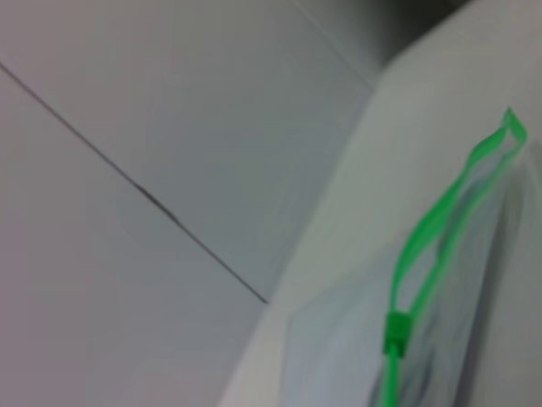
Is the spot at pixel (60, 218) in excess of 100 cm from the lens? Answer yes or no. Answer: No
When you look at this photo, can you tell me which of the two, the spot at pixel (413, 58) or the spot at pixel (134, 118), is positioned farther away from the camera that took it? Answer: spot at pixel (413, 58)
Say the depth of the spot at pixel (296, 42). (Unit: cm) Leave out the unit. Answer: 76.4
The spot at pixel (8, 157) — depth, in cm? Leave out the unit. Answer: 46.4
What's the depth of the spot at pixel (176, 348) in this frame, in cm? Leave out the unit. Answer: 49.3
